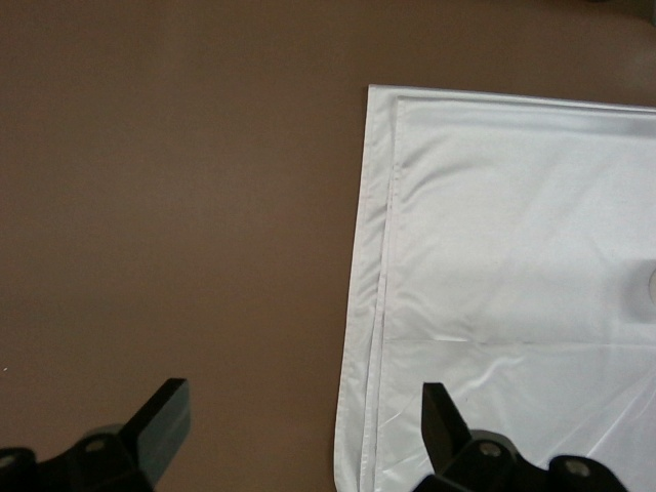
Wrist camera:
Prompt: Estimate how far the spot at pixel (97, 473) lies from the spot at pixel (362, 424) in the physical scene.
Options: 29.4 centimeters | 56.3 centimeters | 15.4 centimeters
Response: 56.3 centimeters

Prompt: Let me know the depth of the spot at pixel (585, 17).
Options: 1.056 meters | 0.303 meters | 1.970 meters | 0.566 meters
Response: 0.566 meters

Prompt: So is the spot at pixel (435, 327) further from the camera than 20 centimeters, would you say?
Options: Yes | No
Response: Yes

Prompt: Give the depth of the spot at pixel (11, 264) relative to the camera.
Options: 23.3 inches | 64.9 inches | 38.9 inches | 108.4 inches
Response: 23.3 inches

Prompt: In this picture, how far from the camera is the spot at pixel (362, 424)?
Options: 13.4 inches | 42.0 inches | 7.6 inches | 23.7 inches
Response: 23.7 inches

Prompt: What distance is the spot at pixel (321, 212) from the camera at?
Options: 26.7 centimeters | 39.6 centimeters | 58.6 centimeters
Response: 58.6 centimeters

